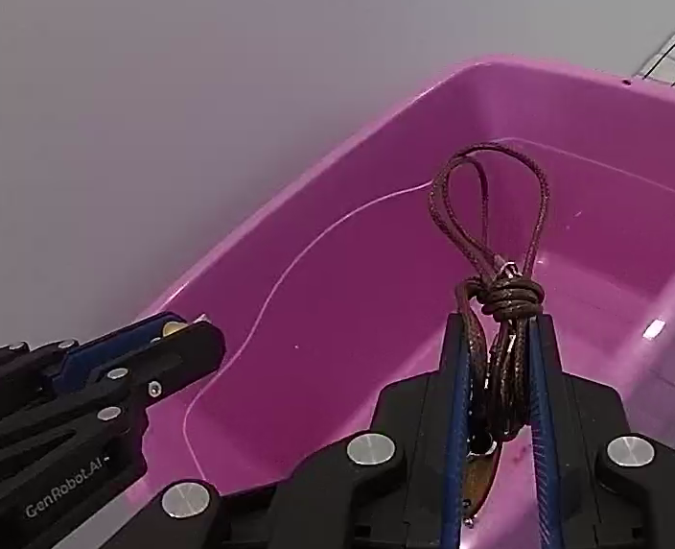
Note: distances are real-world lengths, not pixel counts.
[request] What is the direct line distance between pixel <608, 271> and pixel <482, 398>?
[reply] 35.5 cm
[request] Work out how far pixel <373, 219> is from pixel <355, 405>.
[reply] 15.2 cm
[request] How far is pixel <96, 153> located from pixel <619, 181>?
[reply] 35.1 cm
[request] How far into the scene is pixel <608, 271>, counting from the camera?
[reply] 42.0 cm
[request] For this image, determine the depth of pixel <373, 219>.
[reply] 41.4 cm
[request] How far into the scene is pixel <96, 153>, counting from the camera?
[reply] 37.0 cm
[request] Pick the farther one: pixel <355, 405> or pixel <482, 398>.
[reply] pixel <355, 405>
[request] Need depth of pixel <619, 181> from the camera.
[reply] 35.2 cm
